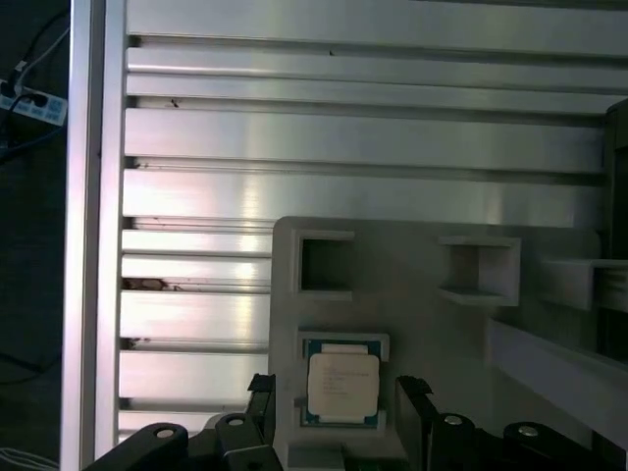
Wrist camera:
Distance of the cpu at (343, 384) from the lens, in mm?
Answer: 236 millimeters
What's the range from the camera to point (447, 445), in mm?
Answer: 95 millimeters
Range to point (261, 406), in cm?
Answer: 11.8 centimeters
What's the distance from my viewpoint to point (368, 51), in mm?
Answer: 258 millimeters
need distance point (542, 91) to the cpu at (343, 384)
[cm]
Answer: 23.3 centimeters
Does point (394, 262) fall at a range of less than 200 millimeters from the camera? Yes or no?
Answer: no
